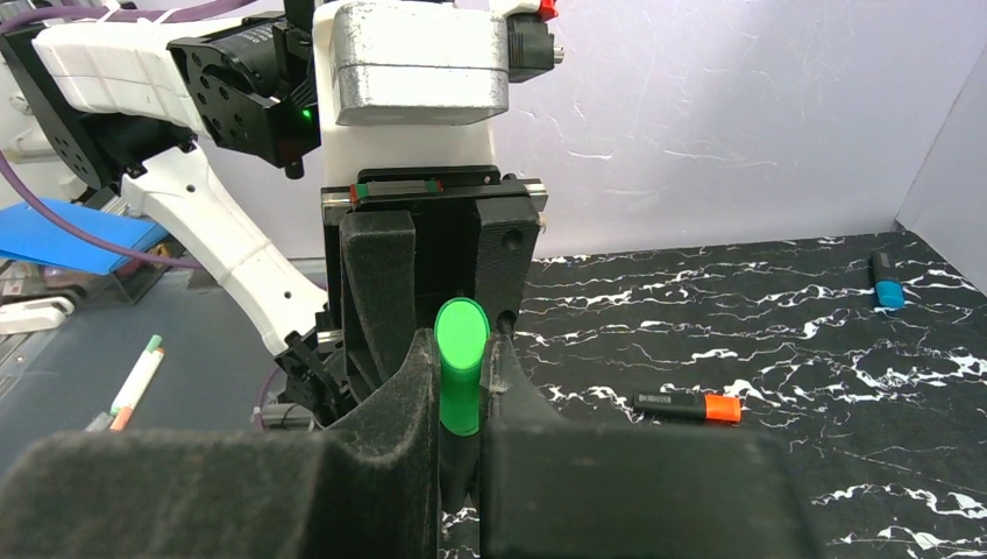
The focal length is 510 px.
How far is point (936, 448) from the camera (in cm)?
46.1
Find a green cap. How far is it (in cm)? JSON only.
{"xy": [461, 323], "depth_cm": 13.4}
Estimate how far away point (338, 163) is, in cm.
15.2
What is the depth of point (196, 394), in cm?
59.9
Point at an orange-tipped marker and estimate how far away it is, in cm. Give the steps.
Pixel: (690, 407)
Endpoints: (633, 401), (740, 410)
Apparent size = √((740 − 633)² + (410 − 401)²) = 107 px
Real size ≈ 10.4 cm
Distance = focal length × real size / apparent size = 510 × 10.4 / 107 = 49.6 cm
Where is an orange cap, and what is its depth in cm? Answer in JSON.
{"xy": [721, 404], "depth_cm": 50.8}
